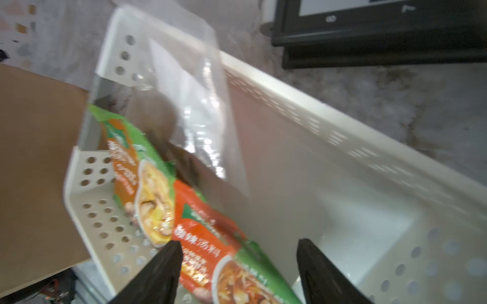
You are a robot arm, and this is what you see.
Measure how far the white basket near (391, 213) is from the gripper's fingertips. Roughly is fine.
Answer: 12 cm
